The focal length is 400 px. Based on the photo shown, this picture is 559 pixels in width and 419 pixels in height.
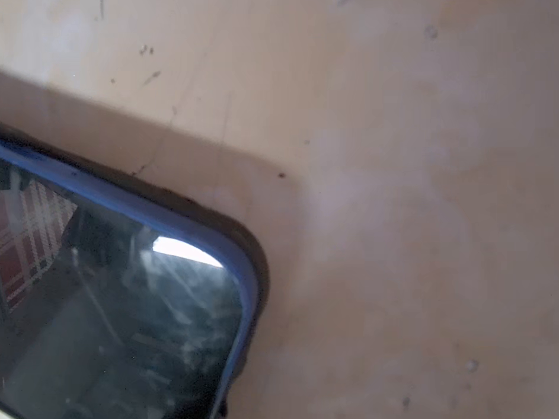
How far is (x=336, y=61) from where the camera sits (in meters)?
0.07

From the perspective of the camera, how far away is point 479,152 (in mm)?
77

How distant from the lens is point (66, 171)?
77mm

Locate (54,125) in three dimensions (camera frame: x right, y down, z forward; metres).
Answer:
(-0.050, -0.018, 0.082)

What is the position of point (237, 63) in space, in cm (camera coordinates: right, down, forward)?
(-0.9, -2.5, 7.6)

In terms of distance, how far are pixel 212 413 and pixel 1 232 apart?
6.3 centimetres

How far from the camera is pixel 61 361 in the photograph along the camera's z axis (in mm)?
87

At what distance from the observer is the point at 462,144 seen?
77mm

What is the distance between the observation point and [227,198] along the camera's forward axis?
8.3cm

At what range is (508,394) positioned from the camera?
87mm

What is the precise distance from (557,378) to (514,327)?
1.2 cm

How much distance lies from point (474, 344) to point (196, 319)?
2.09 inches

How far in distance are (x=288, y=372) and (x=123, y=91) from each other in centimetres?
6.8

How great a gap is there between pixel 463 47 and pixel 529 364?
0.06 metres

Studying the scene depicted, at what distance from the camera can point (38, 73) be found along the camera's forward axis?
0.261 feet

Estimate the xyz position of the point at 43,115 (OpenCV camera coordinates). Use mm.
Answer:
(-53, -20, 82)

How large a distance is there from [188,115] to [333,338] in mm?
53

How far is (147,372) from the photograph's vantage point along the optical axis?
0.08 meters
